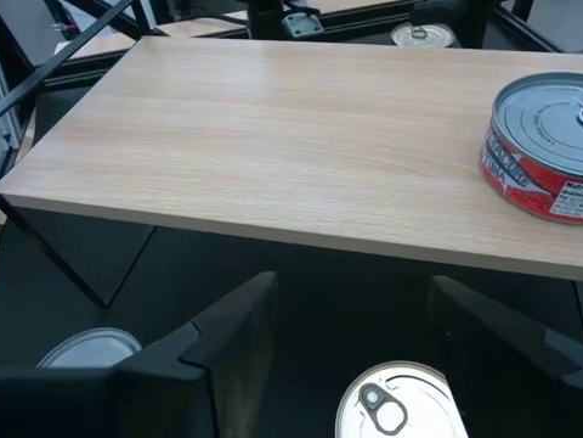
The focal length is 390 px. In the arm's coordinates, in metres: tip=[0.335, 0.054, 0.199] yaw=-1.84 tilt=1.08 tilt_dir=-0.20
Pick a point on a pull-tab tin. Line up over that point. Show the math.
Pull-tab tin: pixel (396, 408)
Spot straight below the gripper: (364, 368)
Gap right in the image ≈ 0.017 m
Gap up in the image ≈ 0.014 m, after correcting for the viewing angle (in raw pixels, the point is below the landing spot)
Image right, in the arm's axes = (cos(yaw), sin(yaw)) = (cos(-1.84), sin(-1.84)) = (-0.266, -0.964)
Image up, in the arm's axes = (-sin(yaw), cos(yaw)) = (0.964, -0.266)
Move = gap right * image right + gap up * image up = 0.017 * (-0.266, -0.964) + 0.014 * (0.964, -0.266) = (0.009, -0.020) m
Goal = tip + move = (0.335, 0.054) + (0.009, -0.020) = (0.344, 0.034) m
Length of the move = sqrt(0.009^2 + (-0.020)^2) = 0.022 m
Lined up before the move (within 0.02 m)? 0.022 >= 0.02, so no
